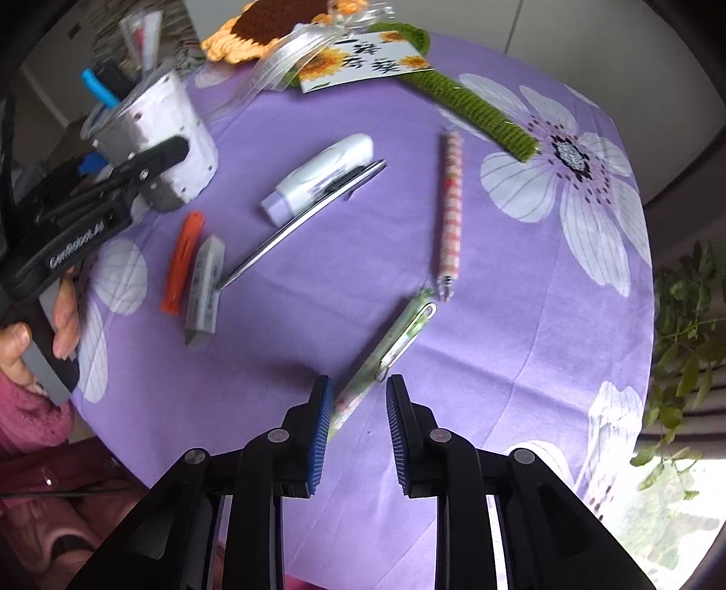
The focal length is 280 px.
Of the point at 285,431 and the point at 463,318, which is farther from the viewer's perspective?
the point at 463,318

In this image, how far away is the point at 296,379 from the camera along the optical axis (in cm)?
13.7

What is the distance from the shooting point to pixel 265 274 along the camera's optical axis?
151mm

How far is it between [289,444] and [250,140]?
0.215 meters

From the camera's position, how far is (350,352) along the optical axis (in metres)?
0.140

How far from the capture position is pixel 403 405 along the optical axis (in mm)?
96

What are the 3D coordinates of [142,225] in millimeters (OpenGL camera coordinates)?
(-173, 68, -164)

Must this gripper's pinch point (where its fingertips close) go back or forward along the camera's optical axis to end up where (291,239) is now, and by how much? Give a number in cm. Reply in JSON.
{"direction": "forward", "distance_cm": 2.6}

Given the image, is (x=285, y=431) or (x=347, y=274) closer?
(x=285, y=431)

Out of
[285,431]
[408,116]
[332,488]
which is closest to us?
[285,431]

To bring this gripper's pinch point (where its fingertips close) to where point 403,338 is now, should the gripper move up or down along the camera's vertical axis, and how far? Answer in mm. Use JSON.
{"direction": "up", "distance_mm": 23}

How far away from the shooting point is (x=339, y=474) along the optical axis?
0.125 m

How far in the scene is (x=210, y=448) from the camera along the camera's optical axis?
0.421ft

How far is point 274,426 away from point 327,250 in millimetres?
99

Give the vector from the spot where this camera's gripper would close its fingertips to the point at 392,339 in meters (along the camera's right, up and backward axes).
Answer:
(0.015, 0.022, -0.007)

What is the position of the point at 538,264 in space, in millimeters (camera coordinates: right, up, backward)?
(112, 29, -150)

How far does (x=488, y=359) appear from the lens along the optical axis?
5.39 inches

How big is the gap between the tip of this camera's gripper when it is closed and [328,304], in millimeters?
47

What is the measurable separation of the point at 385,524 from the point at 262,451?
3.83 inches

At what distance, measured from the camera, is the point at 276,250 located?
6.08 inches

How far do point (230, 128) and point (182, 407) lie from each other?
22.2 cm

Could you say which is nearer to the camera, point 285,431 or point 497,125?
point 285,431

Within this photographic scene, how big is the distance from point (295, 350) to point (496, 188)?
0.167 m

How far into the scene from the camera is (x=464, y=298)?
0.477 feet

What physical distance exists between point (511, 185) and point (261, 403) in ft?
0.700

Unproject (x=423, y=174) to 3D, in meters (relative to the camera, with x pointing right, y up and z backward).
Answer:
(0.041, 0.091, -0.167)

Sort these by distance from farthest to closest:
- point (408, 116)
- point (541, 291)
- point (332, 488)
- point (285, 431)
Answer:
1. point (408, 116)
2. point (541, 291)
3. point (332, 488)
4. point (285, 431)
